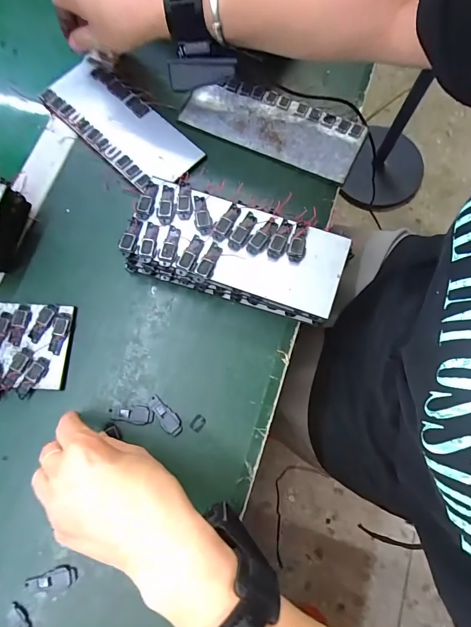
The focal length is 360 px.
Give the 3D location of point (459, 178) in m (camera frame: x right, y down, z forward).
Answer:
(0.747, -0.450, 1.215)

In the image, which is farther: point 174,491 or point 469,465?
point 174,491

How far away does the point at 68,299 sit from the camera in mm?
365

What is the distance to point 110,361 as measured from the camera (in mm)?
350

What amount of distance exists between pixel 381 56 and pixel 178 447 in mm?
386

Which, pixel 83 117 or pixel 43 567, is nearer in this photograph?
pixel 43 567

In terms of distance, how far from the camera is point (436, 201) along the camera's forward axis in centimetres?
119.2

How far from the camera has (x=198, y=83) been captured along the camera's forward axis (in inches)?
15.12

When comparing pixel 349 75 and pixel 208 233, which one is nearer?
pixel 208 233

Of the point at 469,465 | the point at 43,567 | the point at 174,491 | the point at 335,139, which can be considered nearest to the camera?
the point at 469,465

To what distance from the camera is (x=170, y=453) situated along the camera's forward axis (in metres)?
0.32

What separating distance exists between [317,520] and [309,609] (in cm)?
19.4

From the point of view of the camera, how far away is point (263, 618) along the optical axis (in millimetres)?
213

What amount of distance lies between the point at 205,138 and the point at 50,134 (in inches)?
7.08

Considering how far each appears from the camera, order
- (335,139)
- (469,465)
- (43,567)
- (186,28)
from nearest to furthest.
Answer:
1. (469,465)
2. (43,567)
3. (186,28)
4. (335,139)

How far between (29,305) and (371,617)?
1.06 metres

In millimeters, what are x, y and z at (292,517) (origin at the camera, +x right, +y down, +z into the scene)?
(147, 531, 947)

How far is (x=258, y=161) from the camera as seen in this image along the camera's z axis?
39.7 cm

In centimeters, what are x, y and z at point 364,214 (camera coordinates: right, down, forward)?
(40.6, -31.2, 114.8)

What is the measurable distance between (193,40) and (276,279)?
0.804 feet

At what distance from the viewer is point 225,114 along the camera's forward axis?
1.353 feet

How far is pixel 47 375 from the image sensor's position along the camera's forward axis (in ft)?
1.11

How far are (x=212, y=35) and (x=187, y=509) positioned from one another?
0.40m
